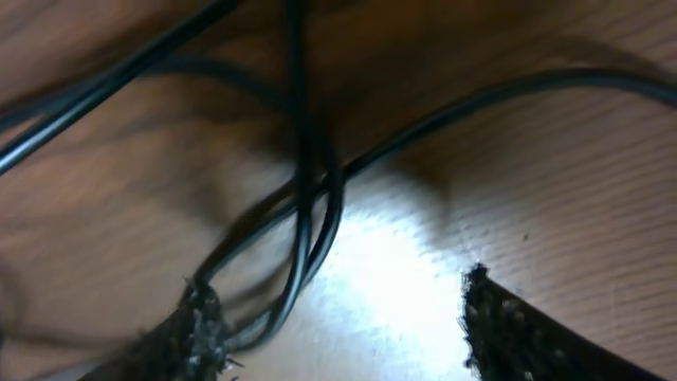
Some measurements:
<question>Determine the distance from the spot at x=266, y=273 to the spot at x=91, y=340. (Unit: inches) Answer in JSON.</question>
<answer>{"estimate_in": 3.2}</answer>
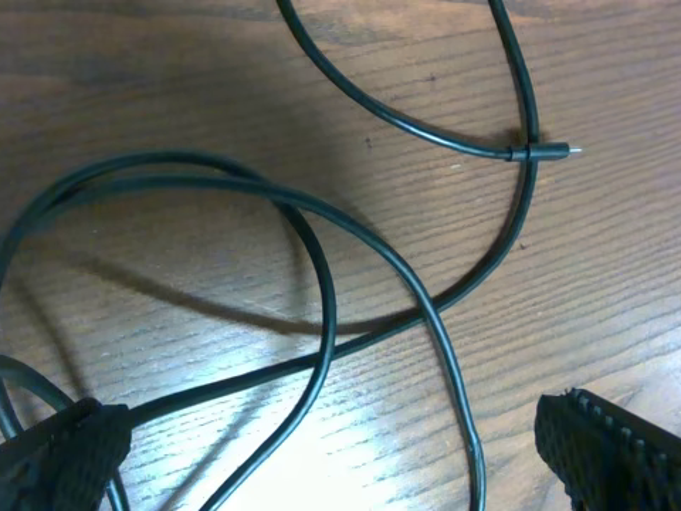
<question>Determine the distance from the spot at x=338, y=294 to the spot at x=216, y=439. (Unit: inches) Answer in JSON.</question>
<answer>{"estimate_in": 2.6}</answer>
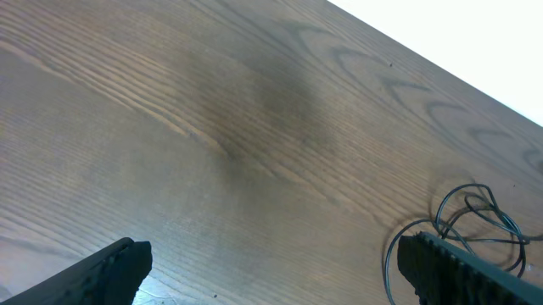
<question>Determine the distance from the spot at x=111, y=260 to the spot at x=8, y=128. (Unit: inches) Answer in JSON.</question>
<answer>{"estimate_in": 14.7}</answer>
